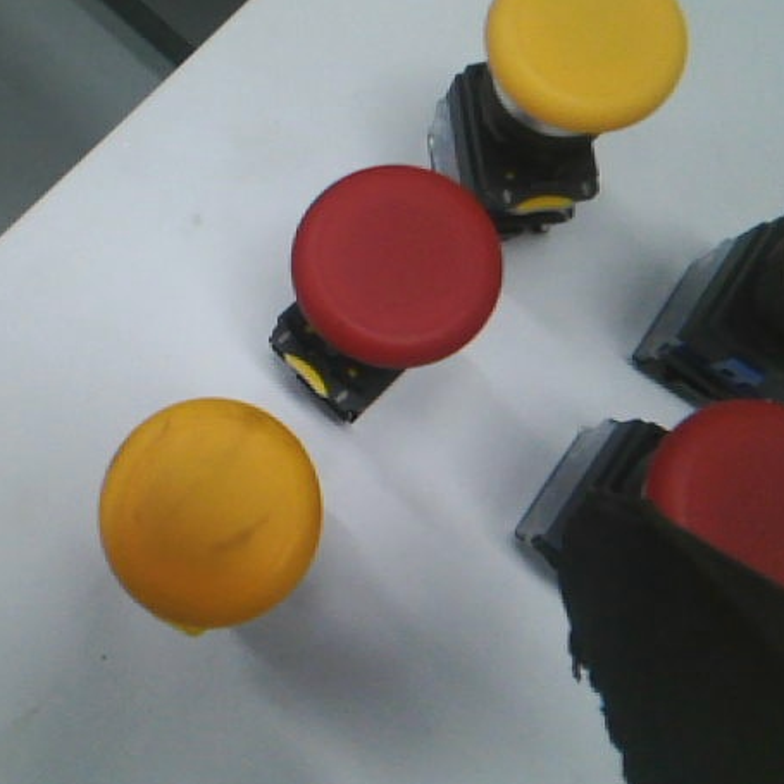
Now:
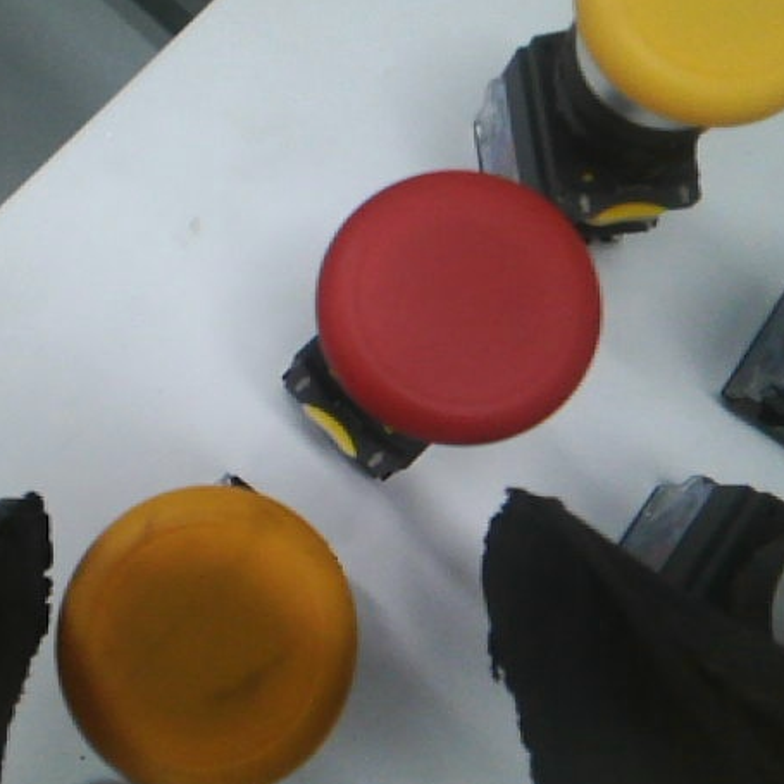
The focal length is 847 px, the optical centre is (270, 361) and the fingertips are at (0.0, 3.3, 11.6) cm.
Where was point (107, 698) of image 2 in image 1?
[135, 549]
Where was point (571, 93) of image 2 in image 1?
[491, 110]
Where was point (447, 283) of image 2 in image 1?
[388, 246]
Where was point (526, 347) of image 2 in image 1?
[446, 293]
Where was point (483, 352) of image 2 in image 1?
[414, 296]
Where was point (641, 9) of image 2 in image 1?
[534, 45]
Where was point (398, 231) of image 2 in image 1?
[352, 208]
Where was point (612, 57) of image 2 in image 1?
[513, 82]
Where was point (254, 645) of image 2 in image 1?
[243, 510]
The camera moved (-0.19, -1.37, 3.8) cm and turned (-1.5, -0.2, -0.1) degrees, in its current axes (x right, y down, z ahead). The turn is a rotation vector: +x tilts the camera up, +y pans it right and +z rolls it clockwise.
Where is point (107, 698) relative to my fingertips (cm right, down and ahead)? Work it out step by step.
In image 1: (135, 549)
Lens distortion: small
Corrected for the turn = (135, 549) rotated by (1.5, 0.2, 0.1) degrees = (138, 526)
Parallax in y = 526 - 698 = -172 px
Pixels from centre = 526 - 361 = 165 px
Depth = (focal length × move down - pixels from centre × move ahead) / parallax = (847 × (-1.37) - 165 × 3.8) / (-172) = (-1160.39 - 627) / (-172) = -1787.39 / (-172) = 10.4 cm
Right of the camera = (x - centre x) × depth / focal length = (107 - 270) × 10.4 / 847 = -2.0 cm
Down from the camera = (y - centre y) × depth / focal length = (698 - 361) × 10.4 / 847 = 4.1 cm
From the fingertips = (right, down, depth) - fingertips = (-2.0, 4.1, 10.4) - (0.0, 3.3, 11.6) = (-2.0, 0.8, -1.2) cm
Between the fingers? yes
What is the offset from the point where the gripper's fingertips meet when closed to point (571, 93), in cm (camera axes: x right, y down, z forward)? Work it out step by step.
In image 1: (491, 110)
Lens distortion: small
Corrected for the turn = (491, 110) rotated by (1.5, 0.2, 0.1) degrees = (496, 86)
Parallax in x = 496 - 571 = -75 px
Pixels from centre = 496 - 270 = 226 px
Depth = (focal length × move right - pixels from centre × move ahead) / parallax = (847 × (-0.19) - 226 × 3.8) / (-75) = (-160.93 - 858.8) / (-75) = -1019.73 / (-75) = 13.6 cm
Right of the camera = (x - centre x) × depth / focal length = (571 - 270) × 13.6 / 847 = 4.8 cm
Down from the camera = (y - centre y) × depth / focal length = (93 - 361) × 13.6 / 847 = -4.3 cm
From the fingertips = (right, down, depth) - fingertips = (4.8, -4.3, 13.6) - (0.0, 3.3, 11.6) = (4.8, -7.6, 2.0) cm
Between the fingers? no
